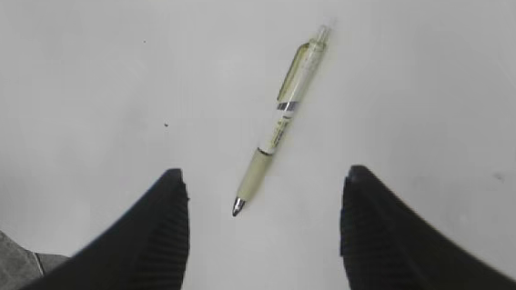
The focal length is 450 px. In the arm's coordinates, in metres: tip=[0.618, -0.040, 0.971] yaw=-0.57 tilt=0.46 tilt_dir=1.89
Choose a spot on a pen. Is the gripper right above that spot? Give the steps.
Pen: pixel (281, 119)
Where the gripper would land: (356, 88)
Error right in the picture ≈ -0.047 m
Error up in the picture ≈ -0.022 m
Picture right, in the arm's axes = (cos(yaw), sin(yaw)) = (cos(-0.57), sin(-0.57)) = (0.842, -0.540)
Picture up, in the arm's axes = (-sin(yaw), cos(yaw)) = (0.540, 0.842)
Move = error right · picture right + error up · picture up = -0.047 · (0.842, -0.540) + (-0.022) · (0.540, 0.842) = (-0.051, 0.007) m
Goal = tip + move = (0.618, -0.040) + (-0.051, 0.007) = (0.567, -0.033) m
Distance to move = √((-0.051)² + 0.007²) = 0.051 m
Lined up (within 0.02 m)? 0.051 ≥ 0.02, so no
